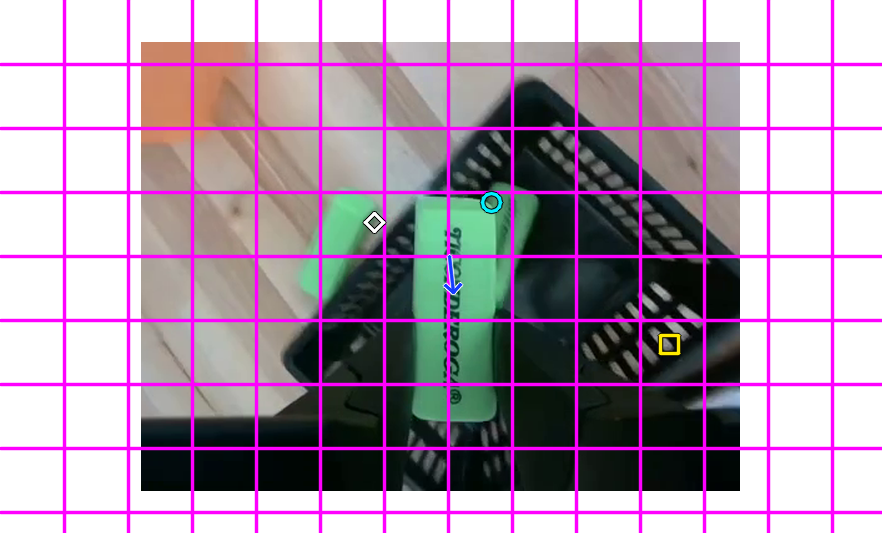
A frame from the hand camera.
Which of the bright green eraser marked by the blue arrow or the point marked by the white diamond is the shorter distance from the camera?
the bright green eraser marked by the blue arrow
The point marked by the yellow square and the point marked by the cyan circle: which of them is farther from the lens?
the point marked by the cyan circle
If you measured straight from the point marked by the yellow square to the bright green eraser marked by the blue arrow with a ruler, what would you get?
10 cm
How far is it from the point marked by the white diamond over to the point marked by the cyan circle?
6 cm
